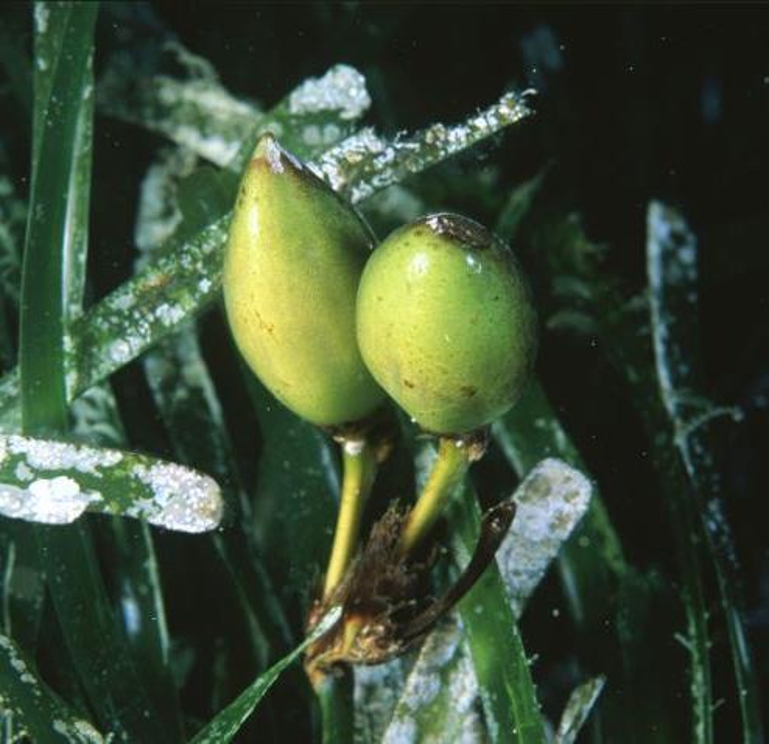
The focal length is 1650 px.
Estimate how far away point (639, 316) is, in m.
0.23
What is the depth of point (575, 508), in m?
0.18
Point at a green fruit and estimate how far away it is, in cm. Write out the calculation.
Position in the image: (298, 290)
Edge pixels: (266, 134), (326, 424)
Apparent size = √((326 - 266)² + (424 - 134)²) = 296 px
Actual size ≈ 2.8 cm
Depth = focal length · actual size / apparent size = 1650 · 2.8 / 296 = 15.6 cm
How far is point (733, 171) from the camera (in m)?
0.24
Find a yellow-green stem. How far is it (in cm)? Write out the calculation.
Position in the image: (351, 508)
Edge pixels: (326, 598), (363, 441)
Apparent size = √((363 - 326)² + (598 - 441)²) = 161 px
Actual size ≈ 1.7 cm
Depth = focal length · actual size / apparent size = 1650 · 1.7 / 161 = 17.4 cm
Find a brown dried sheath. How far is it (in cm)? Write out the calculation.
Position in the image: (470, 572)
Edge pixels: (410, 642), (514, 503)
Apparent size = √((514 - 410)² + (642 - 503)²) = 174 px
Actual size ≈ 1.8 cm
Depth = focal length · actual size / apparent size = 1650 · 1.8 / 174 = 17.1 cm
